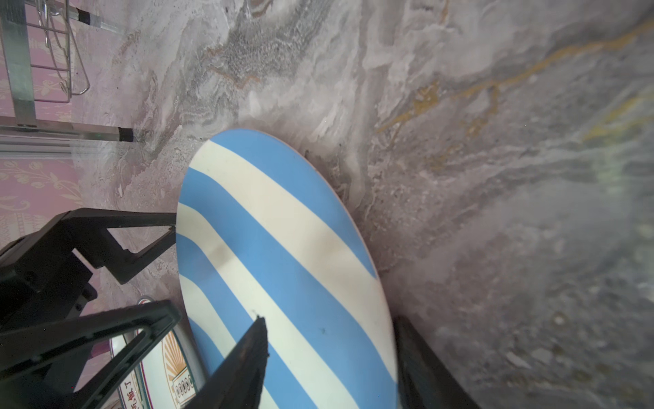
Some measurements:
Operator: Is pixel column 149, row 77 or is pixel column 98, row 229 the farther one from the camera?
Robot: Pixel column 149, row 77
Operator: Measure how far pixel column 98, row 229 and pixel column 154, row 165 are from each other.
Robot: 9.6cm
Operator: Which is nearest the camera out of pixel column 146, row 304 and pixel column 438, row 105?
Robot: Pixel column 438, row 105
